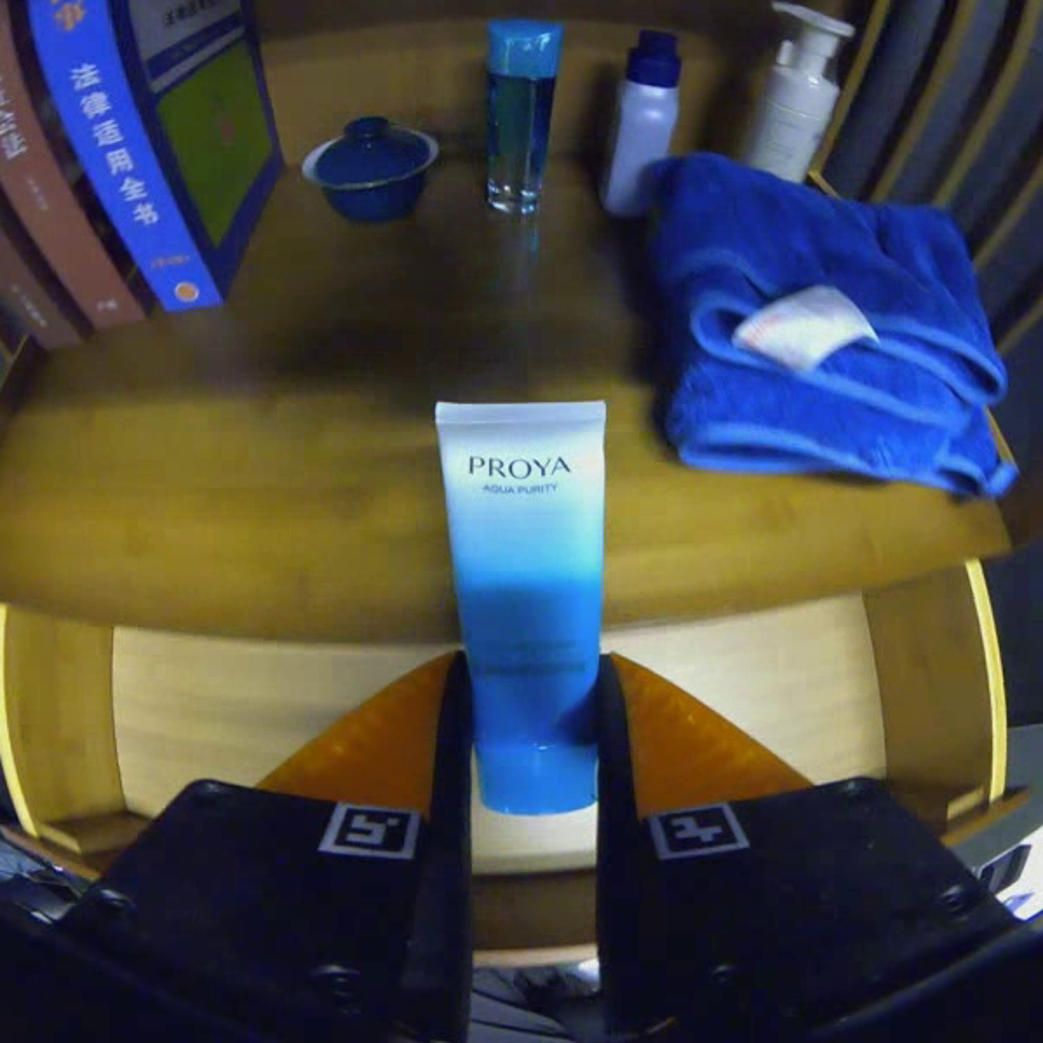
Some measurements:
- A puck slides from the open drawer at x=284, y=697 horizontally toward the right border of the image. Will it go over the image's central vertical line?
(a) no
(b) yes
- (b)
- After flipping this image so top swaps with bottom, is the open drawer at x=284, y=697 on the left or right?
(a) left
(b) right
- (a)
